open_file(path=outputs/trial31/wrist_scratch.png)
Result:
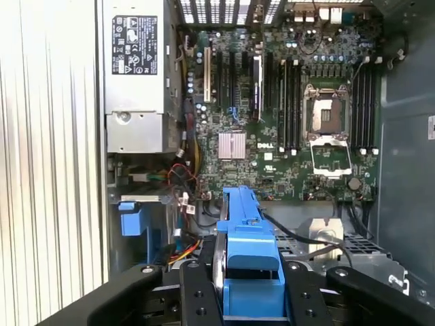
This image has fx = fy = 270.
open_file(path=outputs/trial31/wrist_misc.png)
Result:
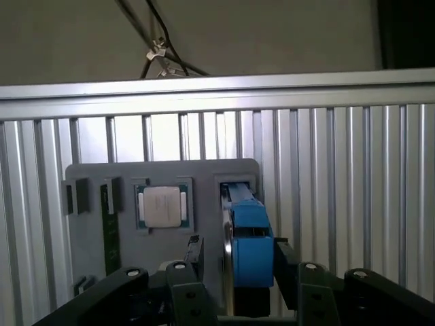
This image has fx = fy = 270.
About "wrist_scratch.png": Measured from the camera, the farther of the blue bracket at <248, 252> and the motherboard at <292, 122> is the motherboard.
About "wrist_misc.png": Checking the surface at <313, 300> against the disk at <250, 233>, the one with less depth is the surface at <313, 300>.
